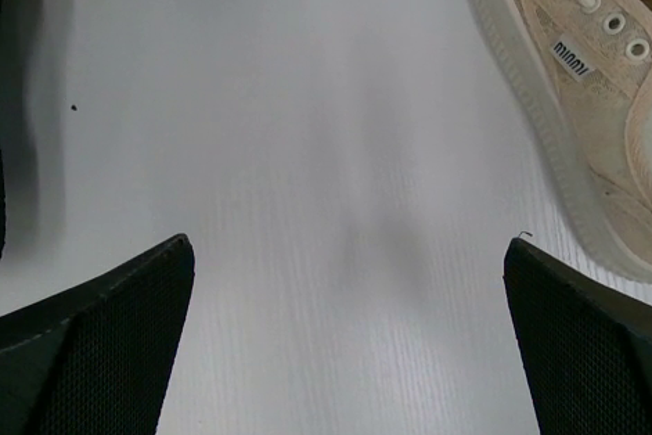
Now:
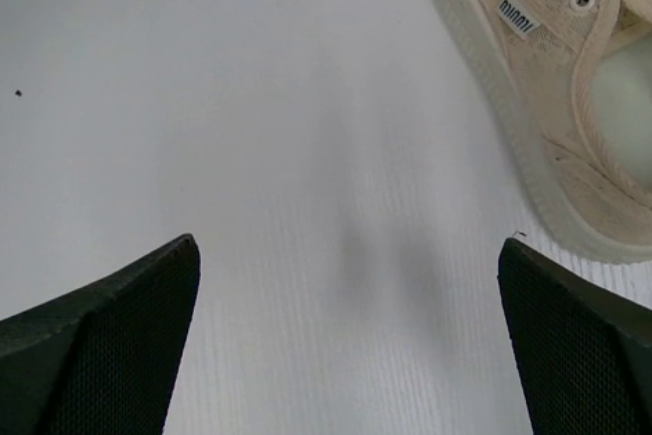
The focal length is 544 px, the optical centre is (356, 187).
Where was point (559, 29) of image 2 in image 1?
[614, 75]
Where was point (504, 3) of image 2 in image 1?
[559, 45]
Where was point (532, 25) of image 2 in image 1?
[587, 69]
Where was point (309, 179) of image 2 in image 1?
[359, 197]
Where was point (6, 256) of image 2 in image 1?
[63, 264]
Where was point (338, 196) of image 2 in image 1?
[387, 213]
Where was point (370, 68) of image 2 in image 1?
[418, 92]
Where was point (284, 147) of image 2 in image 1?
[335, 166]
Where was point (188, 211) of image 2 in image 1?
[242, 225]
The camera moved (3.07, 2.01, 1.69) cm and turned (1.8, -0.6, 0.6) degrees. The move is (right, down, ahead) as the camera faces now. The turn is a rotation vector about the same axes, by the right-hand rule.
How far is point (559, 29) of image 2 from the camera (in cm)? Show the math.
Match in image 1: (614, 75)
Lens distortion: small
Corrected for the turn = (614, 75) rotated by (-1.8, 0.6, -0.6) degrees = (618, 89)
Disparity in y = 89 - 29 = 60 px
Pixels from centre = 89 - 187 = -98 px
Depth = (focal length * move down - pixels from centre * move ahead) / disparity = (544 * 2.01 - (-98) * 1.69) / 60 = (1093.44 - (-165.62)) / 60 = 1259.06 / 60 = 21.0 cm
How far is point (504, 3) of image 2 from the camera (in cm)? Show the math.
Match in image 1: (559, 45)
Lens distortion: small
Corrected for the turn = (559, 45) rotated by (-1.8, 0.6, -0.6) degrees = (563, 60)
Disparity in x = 563 - 504 = 59 px
Pixels from centre = 563 - 356 = 207 px
Depth = (focal length * move right - pixels from centre * move ahead) / disparity = (544 * 3.07 - 207 * 1.69) / 59 = (1670.08 - 349.83) / 59 = 1320.25 / 59 = 22.4 cm
